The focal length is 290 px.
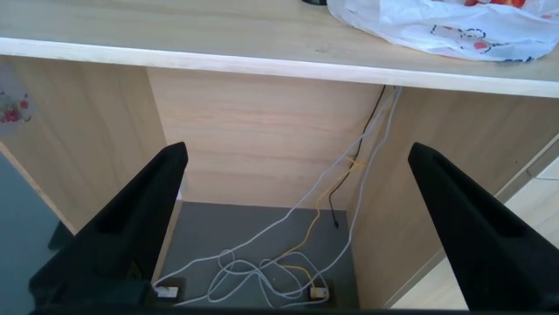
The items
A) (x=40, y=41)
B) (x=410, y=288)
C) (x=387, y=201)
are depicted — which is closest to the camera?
(x=40, y=41)

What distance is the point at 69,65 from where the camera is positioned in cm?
54.8

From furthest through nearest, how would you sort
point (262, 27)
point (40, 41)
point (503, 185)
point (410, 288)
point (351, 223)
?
point (351, 223), point (410, 288), point (503, 185), point (262, 27), point (40, 41)

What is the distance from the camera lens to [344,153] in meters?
1.066

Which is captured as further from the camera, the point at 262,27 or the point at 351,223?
the point at 351,223

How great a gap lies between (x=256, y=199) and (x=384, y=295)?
634 millimetres

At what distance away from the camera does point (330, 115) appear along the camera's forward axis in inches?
37.53

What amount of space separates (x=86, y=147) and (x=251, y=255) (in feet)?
2.471

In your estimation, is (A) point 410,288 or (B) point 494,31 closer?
(B) point 494,31

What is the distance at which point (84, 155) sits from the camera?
600mm

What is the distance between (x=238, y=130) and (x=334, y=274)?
66.7 cm

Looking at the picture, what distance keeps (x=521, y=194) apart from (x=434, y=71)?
31.1 cm

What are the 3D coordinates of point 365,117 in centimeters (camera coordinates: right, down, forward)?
(27.9, -15.7, 95.4)

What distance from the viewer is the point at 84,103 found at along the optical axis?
593 mm

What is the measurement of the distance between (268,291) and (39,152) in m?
0.861

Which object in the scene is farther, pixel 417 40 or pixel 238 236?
pixel 238 236

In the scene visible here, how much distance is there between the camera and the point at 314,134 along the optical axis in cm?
101.2

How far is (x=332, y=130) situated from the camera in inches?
39.35

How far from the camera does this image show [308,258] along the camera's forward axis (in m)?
1.179

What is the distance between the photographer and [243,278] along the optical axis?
3.657 feet

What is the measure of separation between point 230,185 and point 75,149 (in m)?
0.692

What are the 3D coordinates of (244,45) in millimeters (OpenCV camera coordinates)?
(-36, -119, 287)

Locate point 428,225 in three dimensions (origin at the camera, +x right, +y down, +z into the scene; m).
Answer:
(0.343, 0.139, 0.675)
